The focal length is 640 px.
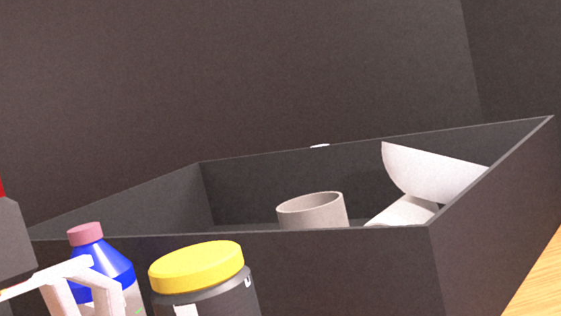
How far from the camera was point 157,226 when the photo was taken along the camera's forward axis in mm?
1042

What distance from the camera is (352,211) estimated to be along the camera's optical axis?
973 mm

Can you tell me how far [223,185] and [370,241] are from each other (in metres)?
0.637

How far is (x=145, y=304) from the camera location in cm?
67.4

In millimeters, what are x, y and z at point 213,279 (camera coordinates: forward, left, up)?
(425, 44, -80)

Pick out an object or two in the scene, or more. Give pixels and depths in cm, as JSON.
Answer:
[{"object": "bowl", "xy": [428, 172], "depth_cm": 65.7}, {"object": "jar", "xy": [204, 287], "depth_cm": 42.4}]

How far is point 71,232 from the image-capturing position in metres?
0.584

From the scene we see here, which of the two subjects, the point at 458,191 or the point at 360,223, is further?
the point at 360,223

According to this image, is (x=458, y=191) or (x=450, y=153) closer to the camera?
(x=458, y=191)

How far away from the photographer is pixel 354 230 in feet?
1.642

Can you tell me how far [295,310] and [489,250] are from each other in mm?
176

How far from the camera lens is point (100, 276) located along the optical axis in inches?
13.52

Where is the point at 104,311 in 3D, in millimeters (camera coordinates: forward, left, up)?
(351, 96, -84)

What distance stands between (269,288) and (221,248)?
0.125m

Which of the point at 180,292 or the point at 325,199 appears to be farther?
the point at 325,199

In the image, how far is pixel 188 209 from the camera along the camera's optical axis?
110.0 centimetres

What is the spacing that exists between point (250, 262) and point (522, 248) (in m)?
0.270

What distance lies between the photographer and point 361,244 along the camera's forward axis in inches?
19.69
